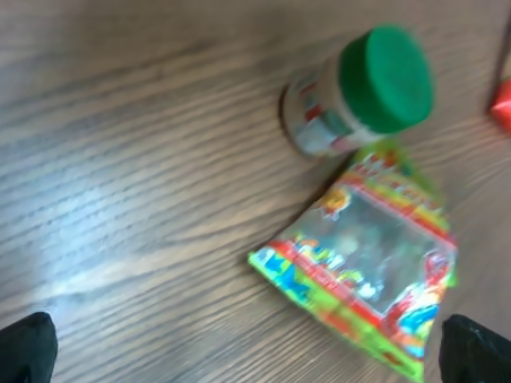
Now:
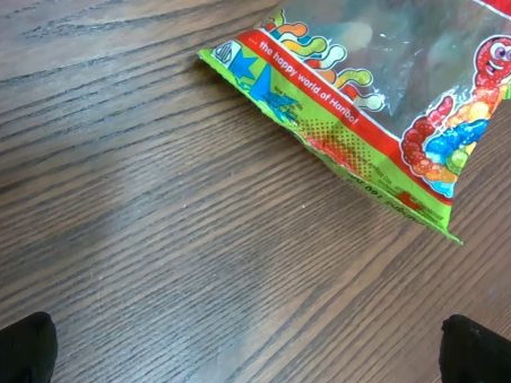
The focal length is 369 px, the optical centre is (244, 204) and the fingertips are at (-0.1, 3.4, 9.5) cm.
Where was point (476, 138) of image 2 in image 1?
[433, 316]
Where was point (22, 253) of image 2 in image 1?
out of view
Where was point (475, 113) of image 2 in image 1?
[430, 300]
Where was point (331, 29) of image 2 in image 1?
[333, 243]
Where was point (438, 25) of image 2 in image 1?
[397, 241]
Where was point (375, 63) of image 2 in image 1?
[363, 266]
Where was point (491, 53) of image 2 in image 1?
[432, 262]
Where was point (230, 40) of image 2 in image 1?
[266, 246]
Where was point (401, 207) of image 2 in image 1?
[386, 363]
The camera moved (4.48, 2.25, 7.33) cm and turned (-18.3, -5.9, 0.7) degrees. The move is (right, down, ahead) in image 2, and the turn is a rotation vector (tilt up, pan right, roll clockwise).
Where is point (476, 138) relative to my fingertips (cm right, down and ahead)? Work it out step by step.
Match in image 1: (433, 316)
Lens distortion: small
With the camera's turn undone = (433, 316) rotated by (18.3, 5.9, -0.7) degrees = (475, 195)
Disparity in y = 195 - 138 = 57 px
Pixels from centre = 195 - 204 = -9 px
Depth = (focal length × move down - pixels from centre × move ahead) / disparity = (369 × 2.25 - (-9) × 7.33) / 57 = (830.25 - (-65.97)) / 57 = 896.22 / 57 = 15.7 cm
Right of the camera = (x - centre x) × depth / focal length = (476 - 244) × 15.7 / 369 = 9.9 cm
Down from the camera = (y - centre y) × depth / focal length = (138 - 204) × 15.7 / 369 = -2.8 cm
Offset = (right, down, depth) - fingertips = (9.9, -2.8, 15.7) - (-0.1, 3.4, 9.5) = (10.0, -6.2, 6.2) cm
Between the fingers? no
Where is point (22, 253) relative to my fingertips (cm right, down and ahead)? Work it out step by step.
Match in image 1: out of view, so can't triangulate
Depth by eye ≈ 14.3 cm
Right of the camera = (x - centre x) × depth / focal length = (22 - 244) × 14.3 / 369 = -8.6 cm
Down from the camera = (y - centre y) × depth / focal length = (253 - 204) × 14.3 / 369 = 1.9 cm
Offset = (right, down, depth) - fingertips = (-8.6, 1.9, 14.3) - (-0.1, 3.4, 9.5) = (-8.5, -1.5, 4.8) cm
Between the fingers? no
